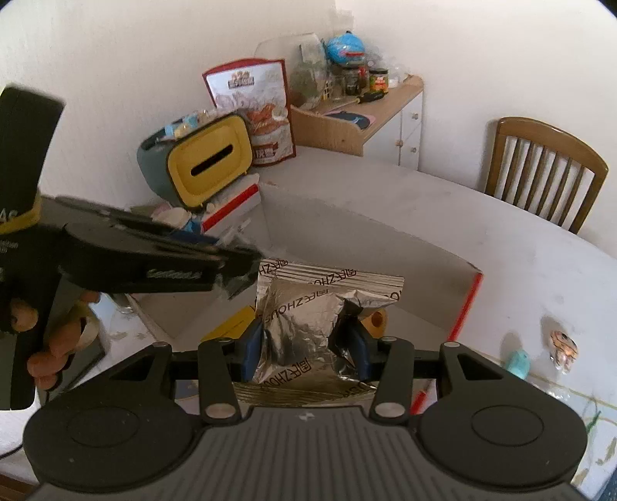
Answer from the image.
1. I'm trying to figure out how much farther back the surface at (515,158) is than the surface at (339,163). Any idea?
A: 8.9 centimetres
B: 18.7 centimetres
B
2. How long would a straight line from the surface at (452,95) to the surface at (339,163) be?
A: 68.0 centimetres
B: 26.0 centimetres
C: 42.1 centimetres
A
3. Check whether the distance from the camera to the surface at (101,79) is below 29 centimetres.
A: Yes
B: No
B
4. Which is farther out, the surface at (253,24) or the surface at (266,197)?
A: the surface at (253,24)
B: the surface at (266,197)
A
